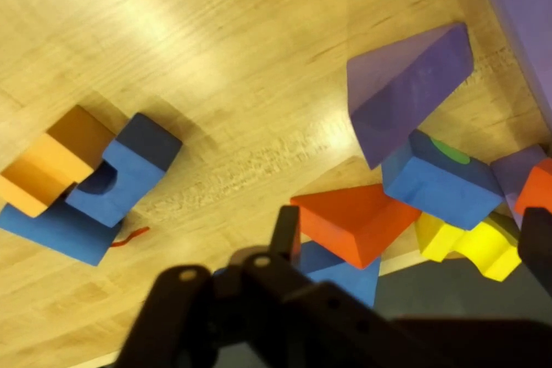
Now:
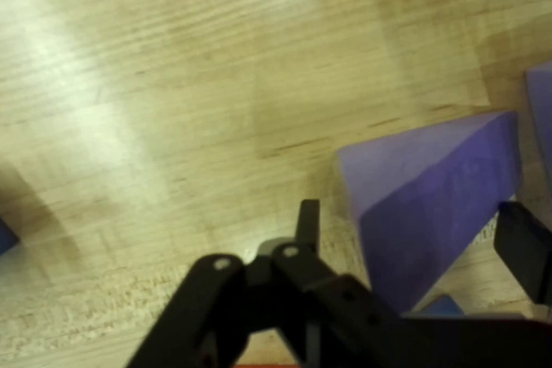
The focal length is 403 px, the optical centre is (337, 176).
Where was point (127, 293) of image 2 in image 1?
[249, 161]
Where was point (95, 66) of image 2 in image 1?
[193, 31]
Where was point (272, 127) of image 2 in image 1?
[308, 43]
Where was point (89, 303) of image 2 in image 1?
[229, 171]
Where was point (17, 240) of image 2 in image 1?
[182, 143]
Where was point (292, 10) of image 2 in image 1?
out of view
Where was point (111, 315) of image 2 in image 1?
[243, 175]
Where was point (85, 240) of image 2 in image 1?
[217, 135]
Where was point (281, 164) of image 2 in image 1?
[319, 65]
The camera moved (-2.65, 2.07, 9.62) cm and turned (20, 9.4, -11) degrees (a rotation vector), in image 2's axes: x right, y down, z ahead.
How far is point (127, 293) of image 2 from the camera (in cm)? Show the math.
In image 1: (249, 161)
Lens distortion: small
Without the rotation = (249, 161) rotated by (-20, -9.4, 11) degrees = (161, 283)
Shift in x = 161 - 127 = 34 px
Pixels from centre = 161 - 337 = -176 px
Depth = (focal length × move right - pixels from centre × move ahead) / shift = (403 × (-2.65) - (-176) × 9.62) / 34 = (-1067.95 - (-1693.12)) / 34 = 625.17 / 34 = 18.4 cm
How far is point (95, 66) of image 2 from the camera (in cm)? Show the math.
In image 1: (193, 31)
Lens distortion: small
Without the rotation = (193, 31) rotated by (-20, -9.4, 11) degrees = (145, 142)
Shift in y = 142 - 66 = 76 px
Pixels from centre = 142 - 176 = -34 px
Depth = (focal length × move down - pixels from centre × move ahead) / shift = (403 × 2.07 - (-34) × 9.62) / 76 = (834.21 - (-327.08)) / 76 = 1161.29 / 76 = 15.3 cm
